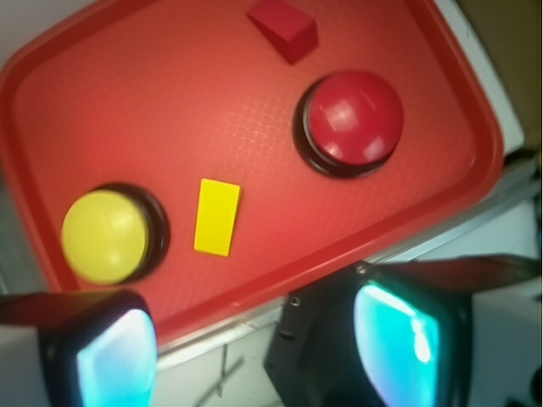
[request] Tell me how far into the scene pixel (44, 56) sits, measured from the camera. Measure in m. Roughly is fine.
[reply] Maybe 0.24m.
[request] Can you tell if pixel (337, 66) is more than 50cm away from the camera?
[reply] no
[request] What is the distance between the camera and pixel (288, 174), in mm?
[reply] Roughly 236mm from the viewpoint.
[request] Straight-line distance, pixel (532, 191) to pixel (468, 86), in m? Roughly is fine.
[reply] Around 0.11m.
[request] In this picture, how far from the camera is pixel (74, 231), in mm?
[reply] Pixel (74, 231) sits about 206mm away.
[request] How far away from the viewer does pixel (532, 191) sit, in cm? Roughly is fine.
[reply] About 22cm.
